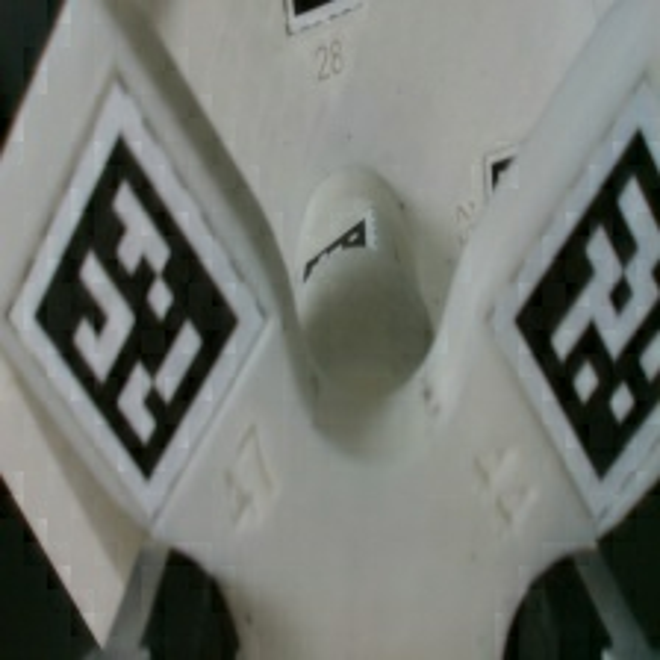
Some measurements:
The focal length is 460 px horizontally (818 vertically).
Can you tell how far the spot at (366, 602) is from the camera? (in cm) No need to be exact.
7 centimetres

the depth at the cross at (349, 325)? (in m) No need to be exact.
0.10 metres

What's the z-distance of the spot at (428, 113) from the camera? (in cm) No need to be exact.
17 centimetres

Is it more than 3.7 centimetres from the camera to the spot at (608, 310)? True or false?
true

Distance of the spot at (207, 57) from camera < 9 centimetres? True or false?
false

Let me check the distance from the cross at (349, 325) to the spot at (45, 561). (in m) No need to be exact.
0.19 metres

